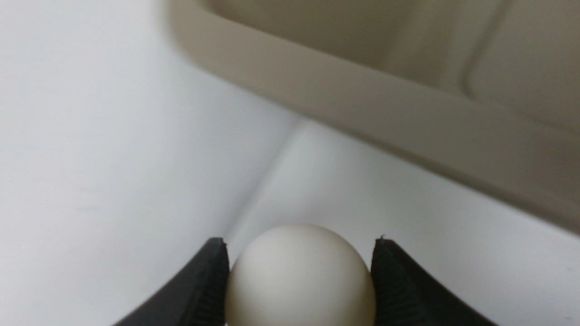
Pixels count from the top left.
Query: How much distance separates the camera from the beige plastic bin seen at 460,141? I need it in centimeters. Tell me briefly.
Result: About 7.5 cm.
